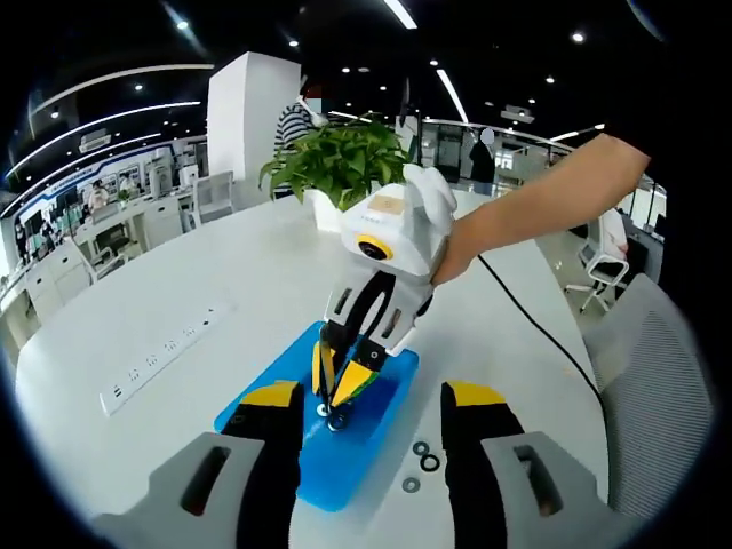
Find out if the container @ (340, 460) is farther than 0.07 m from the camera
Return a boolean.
true
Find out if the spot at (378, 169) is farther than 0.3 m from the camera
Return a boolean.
true
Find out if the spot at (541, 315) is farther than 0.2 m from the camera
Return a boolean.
true
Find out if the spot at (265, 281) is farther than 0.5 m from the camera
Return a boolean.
false
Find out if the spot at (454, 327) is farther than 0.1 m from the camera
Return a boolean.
true
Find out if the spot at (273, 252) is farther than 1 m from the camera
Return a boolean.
false
